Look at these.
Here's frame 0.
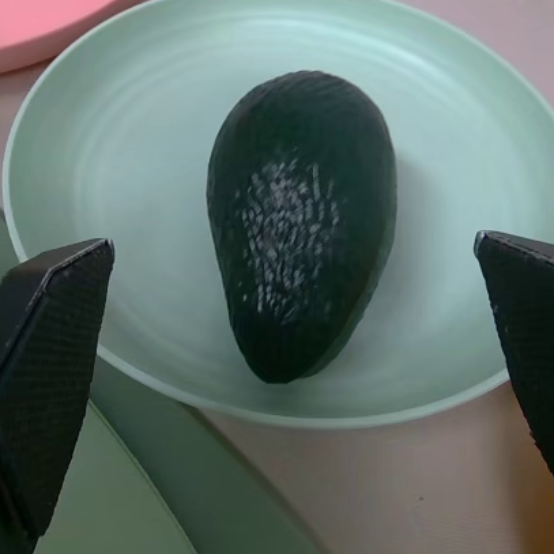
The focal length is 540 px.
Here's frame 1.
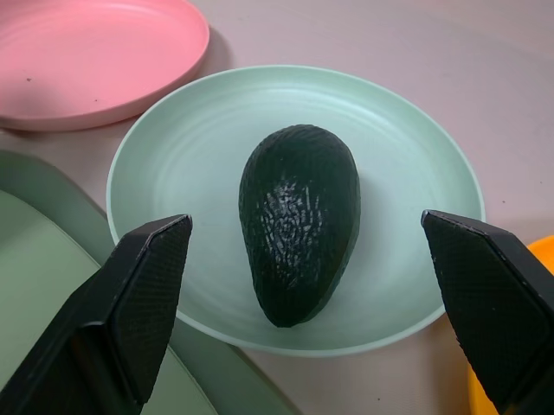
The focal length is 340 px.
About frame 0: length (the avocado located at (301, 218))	8.7 cm
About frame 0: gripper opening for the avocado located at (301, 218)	5.2 cm
